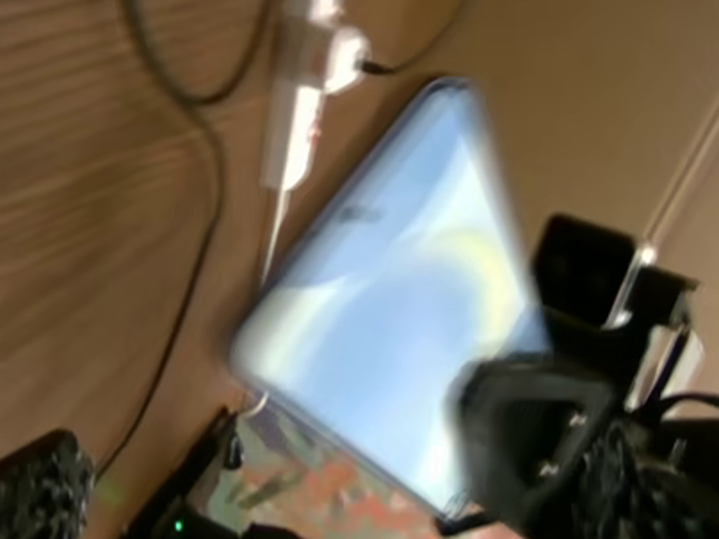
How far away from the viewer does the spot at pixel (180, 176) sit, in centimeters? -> 38.5 centimeters
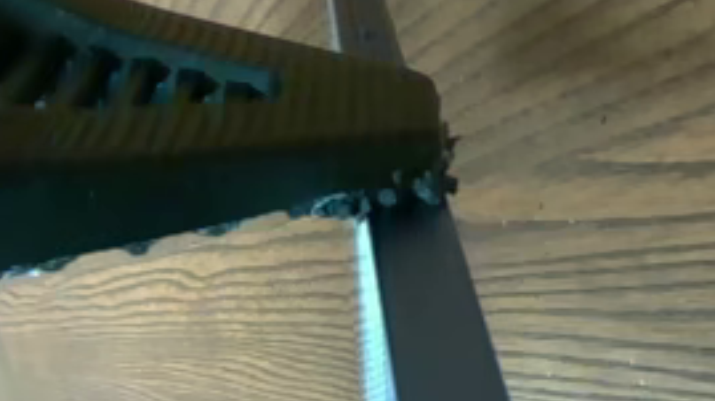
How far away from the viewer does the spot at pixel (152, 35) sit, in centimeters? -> 8.8 centimeters
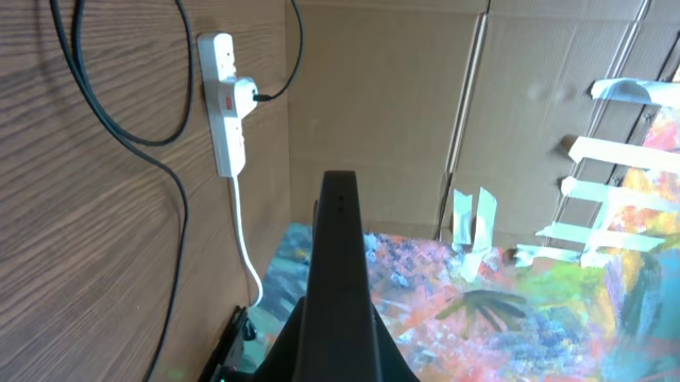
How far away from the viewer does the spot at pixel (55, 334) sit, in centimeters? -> 28.0 centimeters
